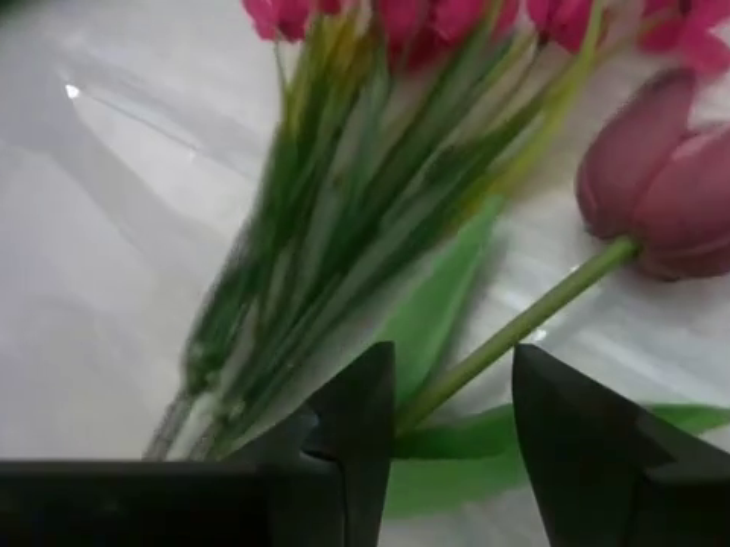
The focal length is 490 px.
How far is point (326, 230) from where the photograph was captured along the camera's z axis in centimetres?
12.0

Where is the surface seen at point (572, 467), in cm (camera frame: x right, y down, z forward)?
(3.2, 3.0, 7.3)

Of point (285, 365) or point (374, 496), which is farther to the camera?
point (285, 365)

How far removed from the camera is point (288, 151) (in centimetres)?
13.0

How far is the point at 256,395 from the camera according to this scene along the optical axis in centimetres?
12.1

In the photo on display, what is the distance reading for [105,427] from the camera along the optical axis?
0.15m

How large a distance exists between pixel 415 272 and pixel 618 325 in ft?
0.15

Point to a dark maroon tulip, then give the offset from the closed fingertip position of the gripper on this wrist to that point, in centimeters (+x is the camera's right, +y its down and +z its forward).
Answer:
[727, 167], offset (3.4, -3.5, -3.8)

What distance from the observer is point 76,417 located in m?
0.16

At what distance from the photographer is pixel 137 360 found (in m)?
0.16

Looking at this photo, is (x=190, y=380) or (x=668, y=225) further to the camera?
(x=190, y=380)

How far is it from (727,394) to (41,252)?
0.716 feet

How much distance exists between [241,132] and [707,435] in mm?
159

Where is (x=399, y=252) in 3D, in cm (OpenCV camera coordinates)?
(0.8, -0.5, 11.4)

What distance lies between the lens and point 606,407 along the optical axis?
72 mm

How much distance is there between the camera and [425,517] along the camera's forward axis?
100 millimetres

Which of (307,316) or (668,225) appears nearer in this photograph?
(668,225)

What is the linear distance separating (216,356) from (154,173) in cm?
8.7
